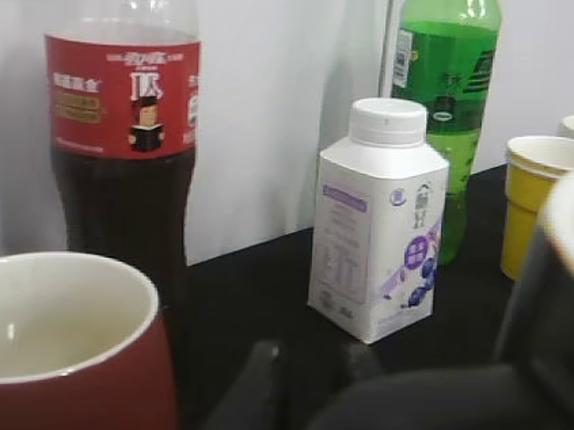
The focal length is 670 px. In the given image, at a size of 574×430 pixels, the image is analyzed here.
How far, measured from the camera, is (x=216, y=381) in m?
0.312

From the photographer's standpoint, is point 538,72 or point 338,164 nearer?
point 338,164

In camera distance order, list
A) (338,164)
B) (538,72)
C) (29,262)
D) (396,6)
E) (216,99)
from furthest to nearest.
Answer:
1. (538,72)
2. (396,6)
3. (216,99)
4. (338,164)
5. (29,262)

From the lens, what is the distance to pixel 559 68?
71.6 centimetres

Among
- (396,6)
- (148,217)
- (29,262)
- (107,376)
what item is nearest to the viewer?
(107,376)

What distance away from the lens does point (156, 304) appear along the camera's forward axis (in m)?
0.218

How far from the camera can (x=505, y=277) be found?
434 millimetres

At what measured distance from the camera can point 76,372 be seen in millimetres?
184

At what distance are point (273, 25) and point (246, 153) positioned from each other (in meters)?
0.083

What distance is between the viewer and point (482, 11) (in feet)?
1.279

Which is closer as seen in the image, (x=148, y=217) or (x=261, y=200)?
(x=148, y=217)

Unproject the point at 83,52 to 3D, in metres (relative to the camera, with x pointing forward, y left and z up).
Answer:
(0.250, 0.076, 0.061)

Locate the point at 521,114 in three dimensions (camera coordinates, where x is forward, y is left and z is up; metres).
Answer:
(0.689, -0.242, 0.104)

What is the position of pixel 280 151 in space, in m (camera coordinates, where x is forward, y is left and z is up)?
(0.454, 0.005, 0.044)

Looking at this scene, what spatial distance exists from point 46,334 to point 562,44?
0.635 metres

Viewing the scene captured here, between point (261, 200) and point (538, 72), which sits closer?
point (261, 200)

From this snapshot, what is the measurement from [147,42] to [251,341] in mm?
164

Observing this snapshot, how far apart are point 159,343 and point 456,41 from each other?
0.262 m

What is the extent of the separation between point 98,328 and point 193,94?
10.3 centimetres

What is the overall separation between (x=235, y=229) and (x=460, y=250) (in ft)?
0.524

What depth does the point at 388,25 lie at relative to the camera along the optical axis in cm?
49.3

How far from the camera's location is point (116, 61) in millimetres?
251

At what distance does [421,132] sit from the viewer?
34.4 centimetres
